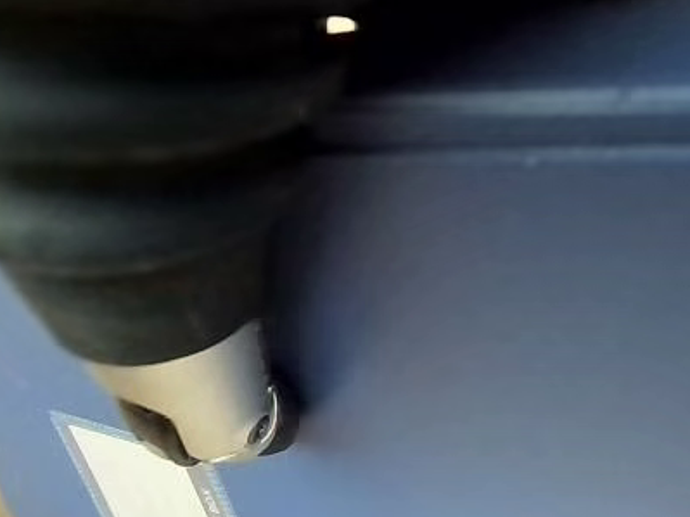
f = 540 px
Prompt: The point at 557,427 from the point at 203,384, distance (inches)?
Response: ~2.2 in

Prompt: what depth is the point at 203,384 at
Answer in inches.
Response: ~3.4 in

Prompt: Kindly provide the distance between the point at 113,510 and the point at 663,488. Answer in inches.
Response: ~5.9 in

